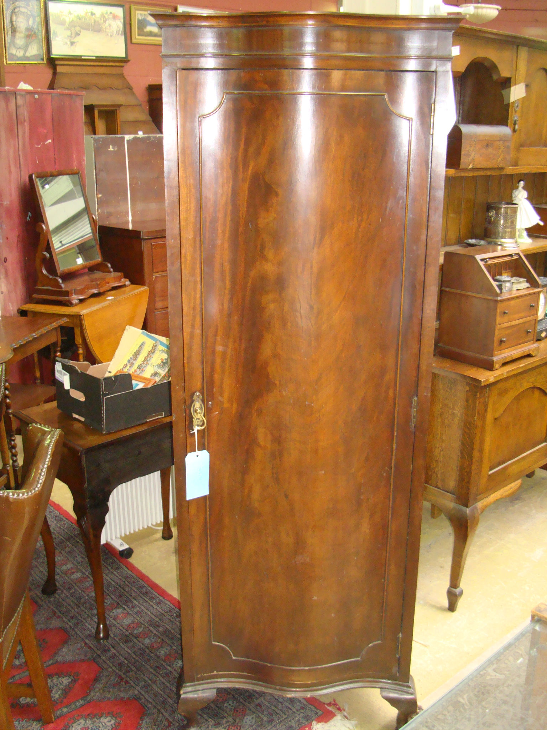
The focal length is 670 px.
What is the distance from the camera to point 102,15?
5734 millimetres

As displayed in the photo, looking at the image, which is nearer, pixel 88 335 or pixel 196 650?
pixel 196 650

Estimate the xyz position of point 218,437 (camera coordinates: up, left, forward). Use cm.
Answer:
(-19, 14, 173)

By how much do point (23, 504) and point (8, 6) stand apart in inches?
196

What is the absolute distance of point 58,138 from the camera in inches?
170

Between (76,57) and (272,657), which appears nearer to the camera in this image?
(272,657)

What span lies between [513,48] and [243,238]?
1778 mm

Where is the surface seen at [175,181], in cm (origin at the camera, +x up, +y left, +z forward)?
(42, 23, 155)

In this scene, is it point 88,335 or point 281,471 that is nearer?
point 281,471

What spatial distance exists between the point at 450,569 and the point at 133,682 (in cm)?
130

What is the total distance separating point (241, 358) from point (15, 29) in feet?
15.9

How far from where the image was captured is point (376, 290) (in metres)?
1.63

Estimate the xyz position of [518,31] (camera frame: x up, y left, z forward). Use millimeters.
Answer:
(2753, -2028, 5535)

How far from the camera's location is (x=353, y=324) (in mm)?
1644

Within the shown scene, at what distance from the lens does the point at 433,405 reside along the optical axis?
8.59 feet

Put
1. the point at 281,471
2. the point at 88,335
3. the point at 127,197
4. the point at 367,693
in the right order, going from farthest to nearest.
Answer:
the point at 127,197 > the point at 88,335 > the point at 367,693 > the point at 281,471

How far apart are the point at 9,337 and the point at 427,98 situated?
2171mm

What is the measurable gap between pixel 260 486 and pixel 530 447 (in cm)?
160

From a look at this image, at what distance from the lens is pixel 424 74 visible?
1.50 meters

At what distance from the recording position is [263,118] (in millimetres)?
1487

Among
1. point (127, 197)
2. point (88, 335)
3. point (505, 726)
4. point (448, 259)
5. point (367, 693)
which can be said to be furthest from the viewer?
point (127, 197)

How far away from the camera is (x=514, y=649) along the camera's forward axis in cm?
157

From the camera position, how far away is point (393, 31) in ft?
4.78
